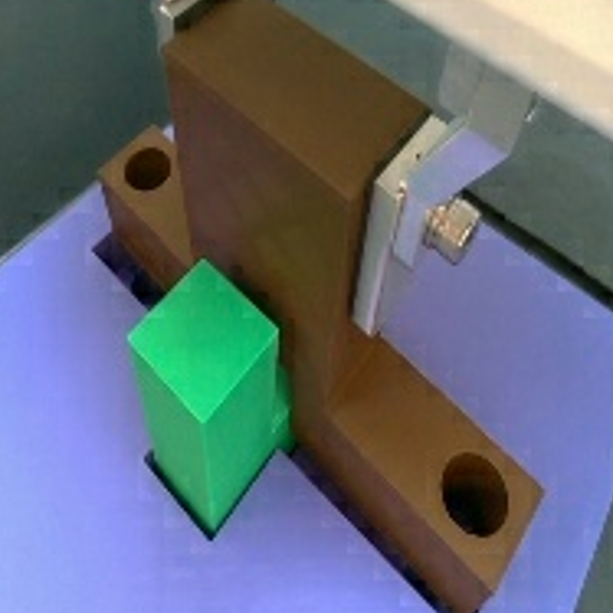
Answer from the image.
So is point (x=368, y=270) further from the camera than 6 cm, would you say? Yep
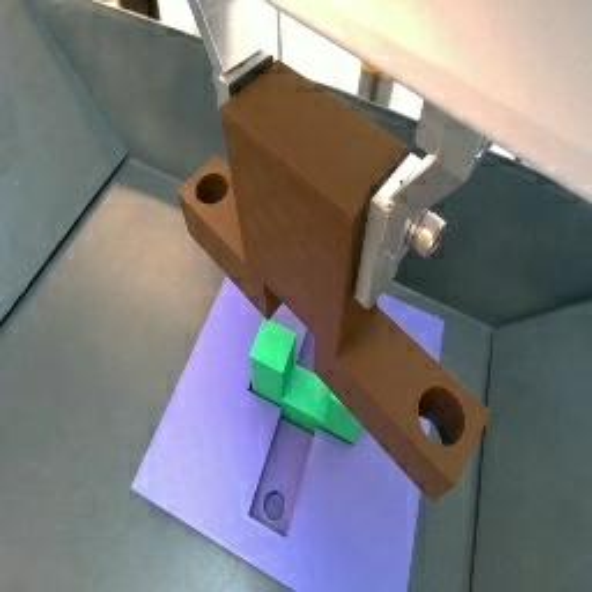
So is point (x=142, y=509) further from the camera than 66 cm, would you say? Nope
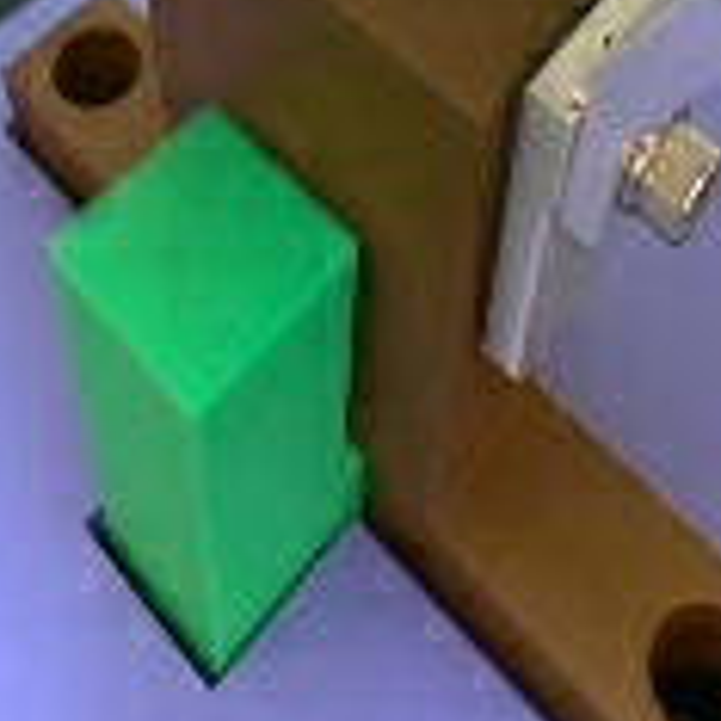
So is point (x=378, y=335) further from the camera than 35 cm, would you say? Nope
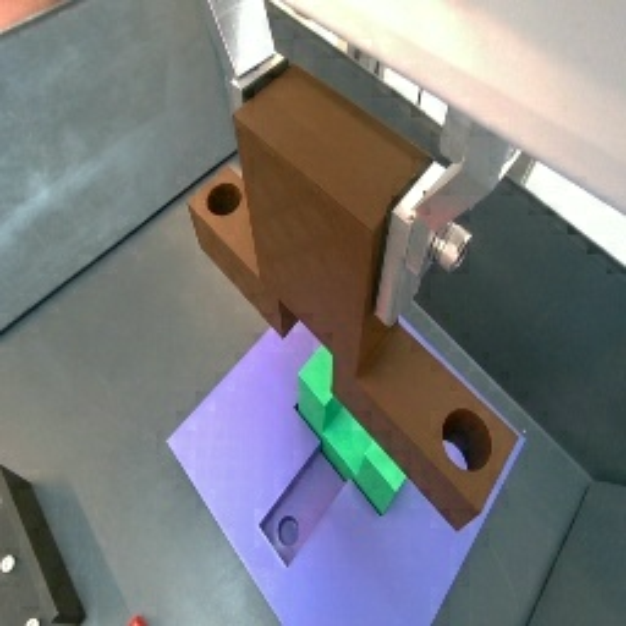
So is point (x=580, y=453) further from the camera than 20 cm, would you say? Yep
